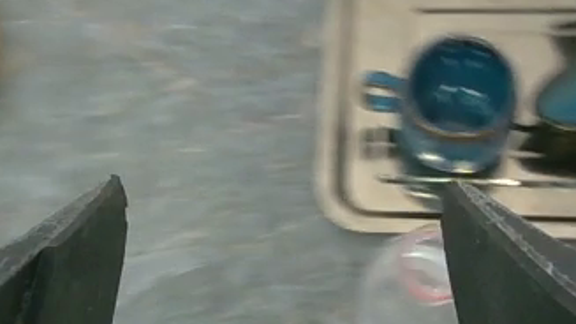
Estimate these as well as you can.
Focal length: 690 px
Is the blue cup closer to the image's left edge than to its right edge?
no

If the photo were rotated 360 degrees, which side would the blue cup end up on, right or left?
right

